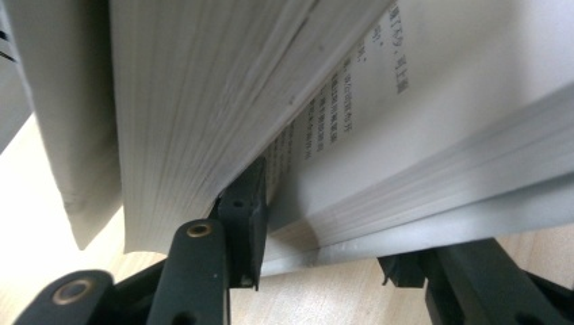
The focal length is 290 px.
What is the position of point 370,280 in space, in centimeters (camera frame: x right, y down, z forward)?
(4.6, 6.6, 16.3)

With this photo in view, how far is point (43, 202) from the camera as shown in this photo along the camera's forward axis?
0.936 ft

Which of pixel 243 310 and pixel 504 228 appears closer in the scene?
pixel 504 228

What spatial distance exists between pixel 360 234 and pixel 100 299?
59mm

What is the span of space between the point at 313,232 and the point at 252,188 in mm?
22

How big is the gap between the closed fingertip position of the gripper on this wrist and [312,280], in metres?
0.088

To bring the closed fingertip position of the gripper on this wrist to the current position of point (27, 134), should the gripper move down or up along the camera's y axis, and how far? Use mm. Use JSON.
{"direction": "up", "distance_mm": 40}

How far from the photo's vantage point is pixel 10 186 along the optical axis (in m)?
0.314

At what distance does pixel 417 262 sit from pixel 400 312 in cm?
9.8

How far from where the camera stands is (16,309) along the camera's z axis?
243 mm

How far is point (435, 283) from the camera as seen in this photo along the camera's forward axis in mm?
67

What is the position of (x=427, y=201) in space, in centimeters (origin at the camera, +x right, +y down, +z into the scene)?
(2.8, 0.8, 5.9)

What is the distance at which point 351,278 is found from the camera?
0.167 m

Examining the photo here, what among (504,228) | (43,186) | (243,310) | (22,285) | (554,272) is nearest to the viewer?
(504,228)

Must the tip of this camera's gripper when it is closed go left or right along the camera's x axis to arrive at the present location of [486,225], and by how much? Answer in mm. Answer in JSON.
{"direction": "right", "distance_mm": 27}

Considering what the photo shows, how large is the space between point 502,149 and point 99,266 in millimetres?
273

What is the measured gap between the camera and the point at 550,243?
14.1 centimetres

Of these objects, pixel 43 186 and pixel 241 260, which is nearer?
pixel 241 260

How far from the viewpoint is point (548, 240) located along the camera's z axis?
142 mm

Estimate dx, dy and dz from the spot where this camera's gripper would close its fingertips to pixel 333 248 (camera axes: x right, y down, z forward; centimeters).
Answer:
(0.4, 1.8, -2.7)

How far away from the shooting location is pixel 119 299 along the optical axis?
0.188 feet

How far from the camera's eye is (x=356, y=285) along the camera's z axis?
165mm

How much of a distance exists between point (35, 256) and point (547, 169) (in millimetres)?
351

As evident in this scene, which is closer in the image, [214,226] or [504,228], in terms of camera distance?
[504,228]

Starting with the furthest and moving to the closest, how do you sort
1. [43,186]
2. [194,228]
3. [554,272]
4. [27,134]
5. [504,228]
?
[27,134] > [43,186] > [554,272] > [194,228] > [504,228]

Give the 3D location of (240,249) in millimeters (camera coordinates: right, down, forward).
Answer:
(-12, 22, 75)

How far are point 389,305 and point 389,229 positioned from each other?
0.354 ft
